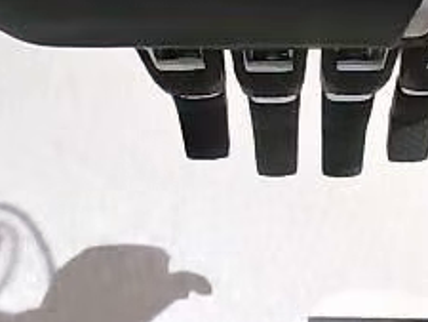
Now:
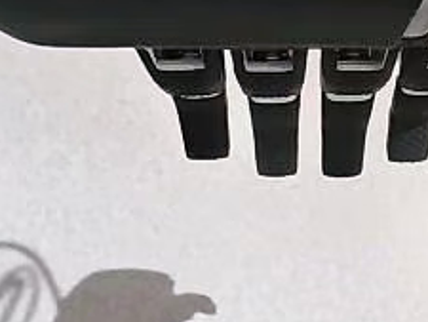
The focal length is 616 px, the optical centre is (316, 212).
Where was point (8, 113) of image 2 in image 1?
out of view
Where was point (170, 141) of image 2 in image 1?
[88, 70]
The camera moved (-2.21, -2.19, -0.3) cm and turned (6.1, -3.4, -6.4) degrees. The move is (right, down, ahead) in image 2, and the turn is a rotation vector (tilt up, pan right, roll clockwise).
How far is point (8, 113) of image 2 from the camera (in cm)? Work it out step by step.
Match in image 1: out of view, so can't triangulate
Depth by eye ≈ 55.2 cm
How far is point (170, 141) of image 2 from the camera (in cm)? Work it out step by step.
Match in image 1: (88, 70)
Lens distortion: small
Corrected for the turn = (88, 70) rotated by (-6.1, 3.4, 6.4) degrees = (146, 118)
Disparity in x = 146 − 170 = -24 px
Pixels from centre = 146 − 316 = -170 px
Depth = (focal length × move right − pixels from centre × move ahead) ÷ disparity = (616 × (-2.21) − (-170) × (-0.3)) ÷ (-24) = (-1361.36 − 51) ÷ (-24) = -1412.36 ÷ (-24) = 58.8 cm
